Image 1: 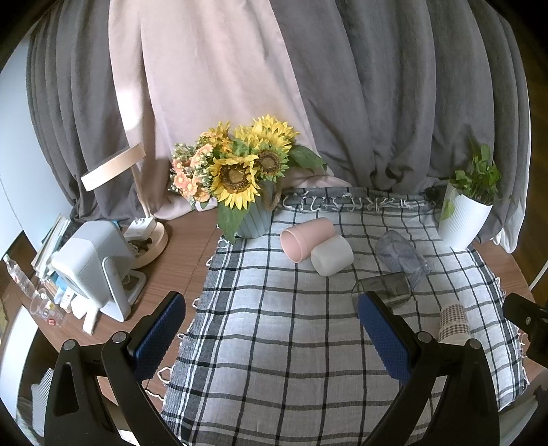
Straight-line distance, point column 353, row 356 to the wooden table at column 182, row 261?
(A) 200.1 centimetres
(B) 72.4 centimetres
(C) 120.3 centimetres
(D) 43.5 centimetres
(D)
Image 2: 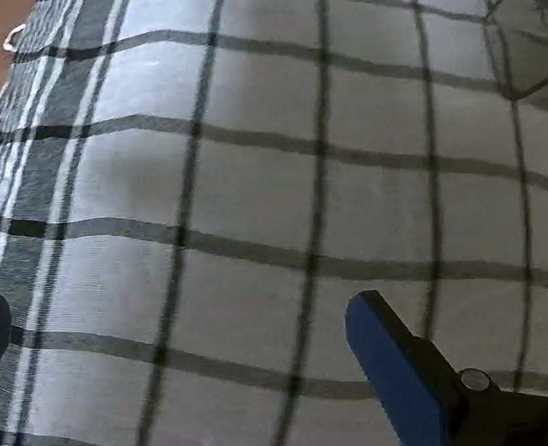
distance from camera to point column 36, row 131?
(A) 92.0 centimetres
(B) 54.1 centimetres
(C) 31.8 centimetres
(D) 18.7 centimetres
(D)
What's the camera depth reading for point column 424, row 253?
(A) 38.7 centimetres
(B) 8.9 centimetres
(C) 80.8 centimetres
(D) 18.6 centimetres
(D)
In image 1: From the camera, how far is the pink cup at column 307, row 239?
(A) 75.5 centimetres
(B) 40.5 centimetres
(B)
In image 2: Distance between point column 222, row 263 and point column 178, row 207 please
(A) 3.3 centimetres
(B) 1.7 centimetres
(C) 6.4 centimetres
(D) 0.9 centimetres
(A)
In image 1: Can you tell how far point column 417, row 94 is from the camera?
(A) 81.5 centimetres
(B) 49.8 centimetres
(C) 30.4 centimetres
(C)
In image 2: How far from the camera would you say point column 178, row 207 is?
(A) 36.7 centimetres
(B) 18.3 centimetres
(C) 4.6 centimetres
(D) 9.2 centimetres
(B)
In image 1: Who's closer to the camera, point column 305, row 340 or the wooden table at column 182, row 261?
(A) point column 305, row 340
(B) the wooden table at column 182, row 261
(A)
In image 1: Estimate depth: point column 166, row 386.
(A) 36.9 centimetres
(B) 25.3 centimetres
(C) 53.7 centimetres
(B)
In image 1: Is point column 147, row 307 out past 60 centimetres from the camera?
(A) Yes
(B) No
(B)
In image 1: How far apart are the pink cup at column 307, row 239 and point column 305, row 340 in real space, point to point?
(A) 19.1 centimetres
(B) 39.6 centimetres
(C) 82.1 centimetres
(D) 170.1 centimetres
(A)
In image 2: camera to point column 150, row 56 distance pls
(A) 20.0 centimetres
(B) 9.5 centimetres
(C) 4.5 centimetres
(A)
